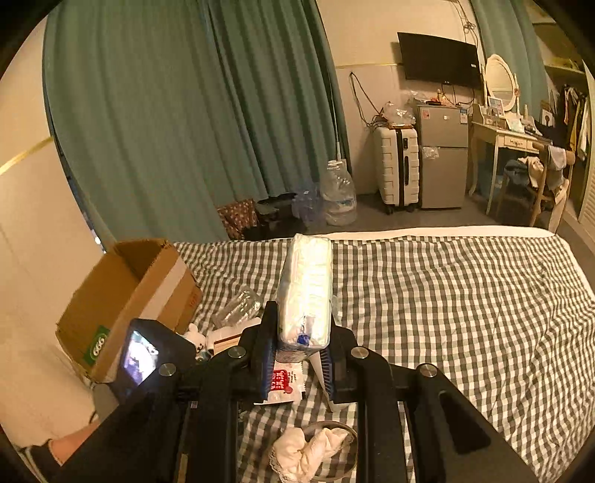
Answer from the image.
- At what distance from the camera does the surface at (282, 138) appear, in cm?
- 180.1 centimetres
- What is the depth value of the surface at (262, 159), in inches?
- 75.7 inches
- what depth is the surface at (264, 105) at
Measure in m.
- 1.640 metres
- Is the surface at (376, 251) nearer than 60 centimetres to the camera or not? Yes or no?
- yes
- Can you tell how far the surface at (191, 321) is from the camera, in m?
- 0.387 metres
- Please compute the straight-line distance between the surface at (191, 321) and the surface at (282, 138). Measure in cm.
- 178.5 centimetres
